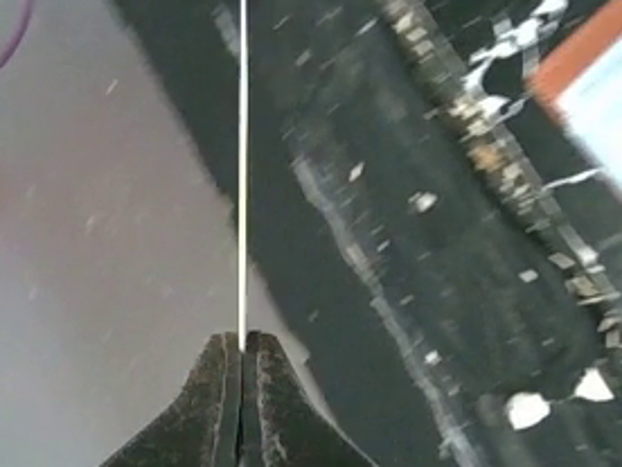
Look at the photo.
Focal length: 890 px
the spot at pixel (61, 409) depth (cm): 53.6
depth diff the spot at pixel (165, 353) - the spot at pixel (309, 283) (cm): 6.7
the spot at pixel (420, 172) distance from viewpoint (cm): 37.0
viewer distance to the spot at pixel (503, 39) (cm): 33.8
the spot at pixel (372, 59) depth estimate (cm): 37.9
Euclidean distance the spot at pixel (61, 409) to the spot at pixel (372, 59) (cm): 30.0
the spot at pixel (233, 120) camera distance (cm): 43.0
